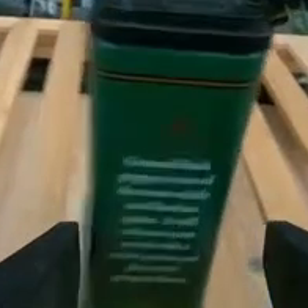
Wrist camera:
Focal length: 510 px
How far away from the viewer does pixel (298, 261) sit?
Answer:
8.9 cm
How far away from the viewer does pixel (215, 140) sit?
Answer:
9.2 cm
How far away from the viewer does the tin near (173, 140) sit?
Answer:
9.2 cm
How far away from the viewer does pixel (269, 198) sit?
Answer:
17.1 cm
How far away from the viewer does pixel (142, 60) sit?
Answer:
8.4 cm
